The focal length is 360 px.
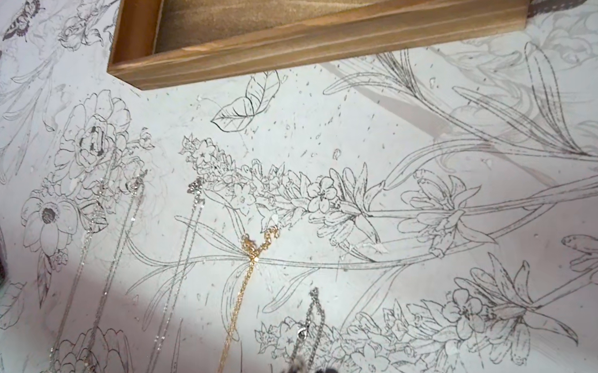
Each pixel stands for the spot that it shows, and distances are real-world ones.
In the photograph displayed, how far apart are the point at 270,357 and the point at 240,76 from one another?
0.19m

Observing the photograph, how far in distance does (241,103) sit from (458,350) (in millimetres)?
210

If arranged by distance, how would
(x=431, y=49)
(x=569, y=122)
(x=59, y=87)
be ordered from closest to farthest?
(x=569, y=122) < (x=431, y=49) < (x=59, y=87)

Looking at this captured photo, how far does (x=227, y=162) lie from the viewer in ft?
0.90

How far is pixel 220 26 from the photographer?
0.30 metres

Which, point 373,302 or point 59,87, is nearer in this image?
point 373,302

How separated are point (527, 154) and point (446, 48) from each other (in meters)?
0.07

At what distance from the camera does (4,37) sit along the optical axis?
0.49m

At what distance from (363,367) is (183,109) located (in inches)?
9.10

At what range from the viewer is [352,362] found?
20.3cm

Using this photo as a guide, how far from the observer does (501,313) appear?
0.575 ft

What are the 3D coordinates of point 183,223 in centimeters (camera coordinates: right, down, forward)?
(-8.9, 2.6, 28.2)

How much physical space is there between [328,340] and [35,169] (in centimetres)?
36.5

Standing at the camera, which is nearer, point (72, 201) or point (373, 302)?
point (373, 302)

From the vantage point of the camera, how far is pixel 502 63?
0.20 m

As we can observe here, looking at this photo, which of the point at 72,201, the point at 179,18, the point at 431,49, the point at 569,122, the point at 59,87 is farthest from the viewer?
the point at 59,87

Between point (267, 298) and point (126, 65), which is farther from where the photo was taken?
point (126, 65)

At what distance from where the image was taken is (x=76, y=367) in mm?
306

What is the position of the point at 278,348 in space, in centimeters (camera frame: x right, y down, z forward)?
(-1.2, 9.4, 22.5)

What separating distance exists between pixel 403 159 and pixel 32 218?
378 millimetres

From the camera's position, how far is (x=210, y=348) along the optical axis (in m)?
0.25

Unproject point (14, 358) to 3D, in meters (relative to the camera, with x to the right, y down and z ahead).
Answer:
(-0.267, 0.151, 0.346)

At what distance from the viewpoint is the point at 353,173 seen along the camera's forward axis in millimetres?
226
